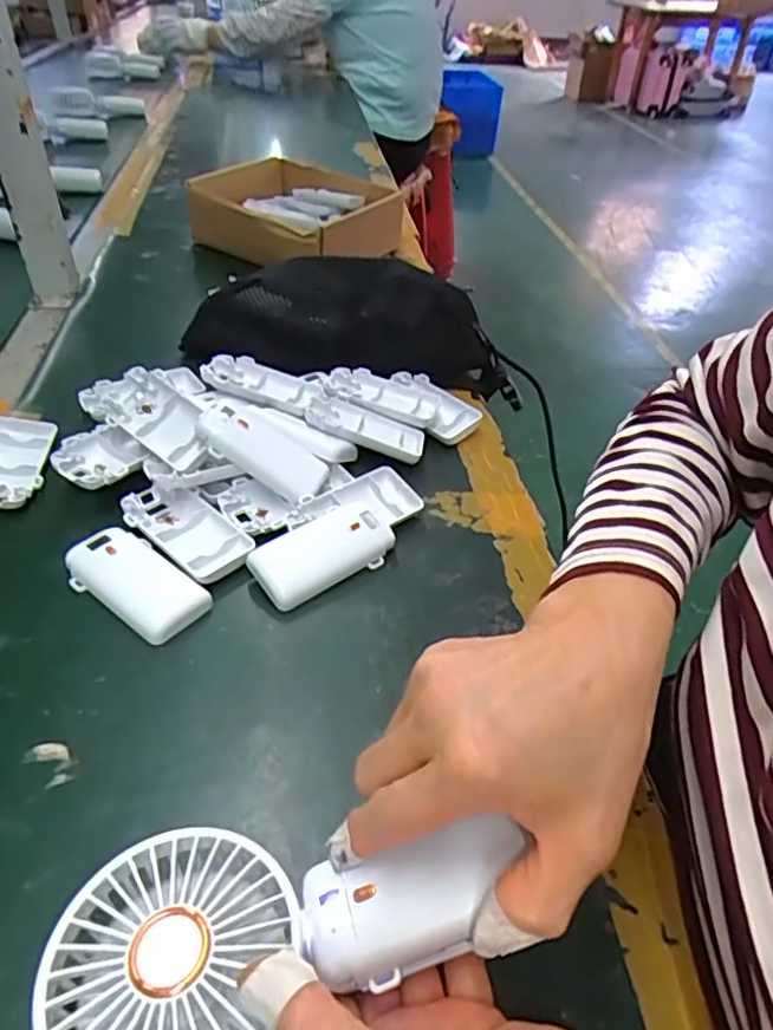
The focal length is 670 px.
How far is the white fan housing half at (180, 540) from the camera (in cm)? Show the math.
Edges: (130, 493), (229, 575)
True size: about 8.3 cm
Size in the image = sqrt((229 - 130)^2 + (575 - 493)^2) = 129 px
Depth = focal length * true size / size in the image = 670 * 8.3 / 129 = 43.1 cm
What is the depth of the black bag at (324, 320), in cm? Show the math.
Edges: (184, 332), (506, 373)
True size: about 29.9 cm
Size in the image = sqrt((506 - 184)^2 + (373 - 332)^2) = 325 px
Depth = focal length * true size / size in the image = 670 * 29.9 / 325 = 61.6 cm
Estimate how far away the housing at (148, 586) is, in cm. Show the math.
Edges: (78, 542), (192, 624)
True size: about 8.3 cm
Size in the image = sqrt((192 - 78)^2 + (624 - 542)^2) = 140 px
Depth = focal length * true size / size in the image = 670 * 8.3 / 140 = 39.7 cm
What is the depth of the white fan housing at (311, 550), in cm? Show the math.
Edges: (259, 586), (387, 522)
True size: about 9.0 cm
Size in the image = sqrt((387 - 259)^2 + (586 - 522)^2) = 143 px
Depth = focal length * true size / size in the image = 670 * 9.0 / 143 = 42.2 cm
